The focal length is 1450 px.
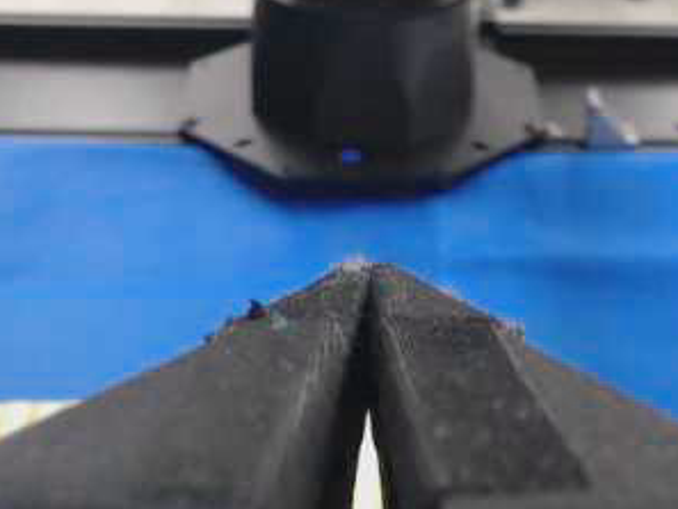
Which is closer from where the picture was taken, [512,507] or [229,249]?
[512,507]

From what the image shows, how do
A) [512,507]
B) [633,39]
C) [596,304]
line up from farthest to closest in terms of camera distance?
[633,39], [596,304], [512,507]

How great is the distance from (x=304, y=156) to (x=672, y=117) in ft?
0.798

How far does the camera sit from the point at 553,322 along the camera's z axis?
67.3 cm

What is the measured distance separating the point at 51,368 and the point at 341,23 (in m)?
0.235

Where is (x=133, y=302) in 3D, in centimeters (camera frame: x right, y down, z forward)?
(-9.7, 2.3, 68.9)

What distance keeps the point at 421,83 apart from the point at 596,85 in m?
0.190

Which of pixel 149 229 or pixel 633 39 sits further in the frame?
pixel 633 39

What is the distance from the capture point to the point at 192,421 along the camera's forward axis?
96 mm

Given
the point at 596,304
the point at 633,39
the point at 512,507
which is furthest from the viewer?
the point at 633,39

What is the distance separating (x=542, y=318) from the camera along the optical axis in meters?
0.677

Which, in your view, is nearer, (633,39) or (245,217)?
(245,217)

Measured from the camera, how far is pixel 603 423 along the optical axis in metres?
0.095

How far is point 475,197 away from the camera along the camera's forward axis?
2.523ft

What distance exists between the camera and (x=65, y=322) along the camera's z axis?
26.50 inches

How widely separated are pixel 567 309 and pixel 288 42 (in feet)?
0.685

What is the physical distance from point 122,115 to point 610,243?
0.314 m

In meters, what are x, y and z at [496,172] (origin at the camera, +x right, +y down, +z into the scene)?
(0.086, -0.045, 0.794)

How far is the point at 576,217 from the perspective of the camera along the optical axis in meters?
0.752

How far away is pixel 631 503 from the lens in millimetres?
79

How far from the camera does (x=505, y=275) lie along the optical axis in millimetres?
707

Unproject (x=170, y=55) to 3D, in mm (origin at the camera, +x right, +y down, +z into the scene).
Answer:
(-109, -129, 943)

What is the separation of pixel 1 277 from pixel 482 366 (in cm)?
62.1
